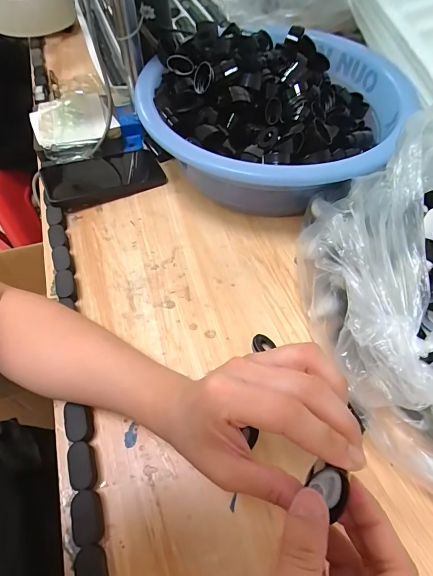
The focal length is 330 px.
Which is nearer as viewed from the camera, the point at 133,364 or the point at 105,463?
the point at 133,364

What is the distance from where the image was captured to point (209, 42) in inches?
19.27

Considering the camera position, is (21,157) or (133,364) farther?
(21,157)

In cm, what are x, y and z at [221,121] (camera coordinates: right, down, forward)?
(0.6, -21.4, 42.8)

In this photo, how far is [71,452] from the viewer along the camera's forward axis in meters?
0.273

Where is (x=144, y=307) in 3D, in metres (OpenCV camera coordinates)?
(-0.082, 0.022, 0.376)

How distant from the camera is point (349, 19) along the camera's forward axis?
630mm

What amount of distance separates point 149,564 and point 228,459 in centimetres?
14.4

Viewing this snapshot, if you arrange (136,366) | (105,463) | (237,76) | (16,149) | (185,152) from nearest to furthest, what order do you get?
(136,366)
(105,463)
(185,152)
(237,76)
(16,149)

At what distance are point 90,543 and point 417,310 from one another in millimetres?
303

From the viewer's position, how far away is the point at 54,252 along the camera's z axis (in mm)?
396

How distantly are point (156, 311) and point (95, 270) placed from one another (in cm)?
9.7

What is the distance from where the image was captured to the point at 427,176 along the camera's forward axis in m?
0.309

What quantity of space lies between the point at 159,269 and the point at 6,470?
0.835 ft

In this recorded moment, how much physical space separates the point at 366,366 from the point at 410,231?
0.120 m

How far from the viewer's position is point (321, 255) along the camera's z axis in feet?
0.944

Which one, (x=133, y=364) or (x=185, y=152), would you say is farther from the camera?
(x=185, y=152)

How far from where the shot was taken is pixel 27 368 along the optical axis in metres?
0.274

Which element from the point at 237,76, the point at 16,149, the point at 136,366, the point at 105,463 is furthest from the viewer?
the point at 16,149

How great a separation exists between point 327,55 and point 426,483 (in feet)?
1.941

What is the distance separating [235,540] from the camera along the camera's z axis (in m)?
0.258

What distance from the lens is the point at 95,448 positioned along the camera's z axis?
0.295 metres

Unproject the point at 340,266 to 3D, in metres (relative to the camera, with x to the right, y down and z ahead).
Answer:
(0.105, -0.018, 0.281)
